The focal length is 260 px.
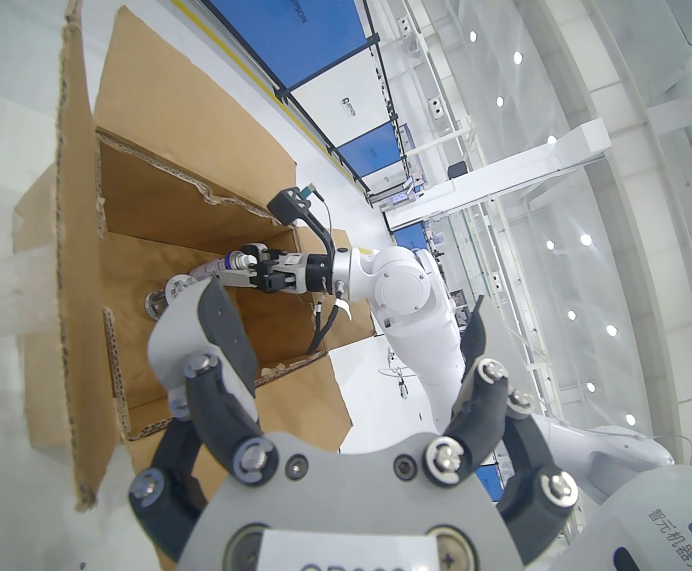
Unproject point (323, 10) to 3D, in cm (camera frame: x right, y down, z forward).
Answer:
(-24.4, -218.4, 190.9)

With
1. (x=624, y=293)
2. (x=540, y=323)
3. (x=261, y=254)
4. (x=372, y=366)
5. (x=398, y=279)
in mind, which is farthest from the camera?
(x=540, y=323)

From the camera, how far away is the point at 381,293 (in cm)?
33.7

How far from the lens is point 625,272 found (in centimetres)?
454.8

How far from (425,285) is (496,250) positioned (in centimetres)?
732.8

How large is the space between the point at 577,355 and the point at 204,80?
27.229 feet

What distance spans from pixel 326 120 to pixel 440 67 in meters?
4.16

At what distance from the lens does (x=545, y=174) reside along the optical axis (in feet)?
15.15

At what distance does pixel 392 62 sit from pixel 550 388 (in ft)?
27.43

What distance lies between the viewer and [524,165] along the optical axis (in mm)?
4737

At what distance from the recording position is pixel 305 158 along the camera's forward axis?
2.87 meters

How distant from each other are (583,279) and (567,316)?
44.31 inches

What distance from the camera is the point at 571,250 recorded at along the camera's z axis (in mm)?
5402

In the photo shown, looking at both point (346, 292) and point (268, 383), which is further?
point (346, 292)

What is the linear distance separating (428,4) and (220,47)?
5.81 meters

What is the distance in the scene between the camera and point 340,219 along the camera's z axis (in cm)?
354.9

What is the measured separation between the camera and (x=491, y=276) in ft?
22.26

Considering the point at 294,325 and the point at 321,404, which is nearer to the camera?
the point at 321,404

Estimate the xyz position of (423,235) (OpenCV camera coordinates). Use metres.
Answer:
(1.752, -1.254, 6.454)

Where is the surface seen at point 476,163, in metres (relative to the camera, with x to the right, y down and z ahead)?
(2.791, -2.780, 5.753)

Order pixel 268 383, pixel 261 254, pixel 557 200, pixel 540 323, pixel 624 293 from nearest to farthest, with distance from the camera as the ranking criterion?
pixel 268 383
pixel 261 254
pixel 624 293
pixel 557 200
pixel 540 323

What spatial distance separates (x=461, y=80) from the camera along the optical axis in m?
5.39
